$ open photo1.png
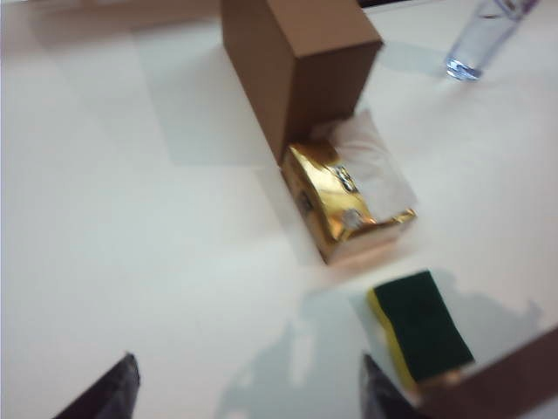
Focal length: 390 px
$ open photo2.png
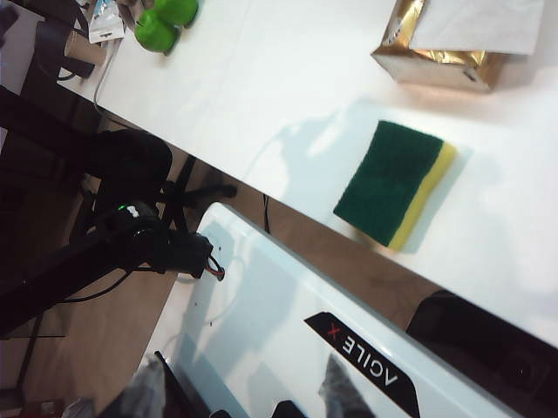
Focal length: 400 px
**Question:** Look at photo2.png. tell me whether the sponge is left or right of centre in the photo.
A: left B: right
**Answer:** B

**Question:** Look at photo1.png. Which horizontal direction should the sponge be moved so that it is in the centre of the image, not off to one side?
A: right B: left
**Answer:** B

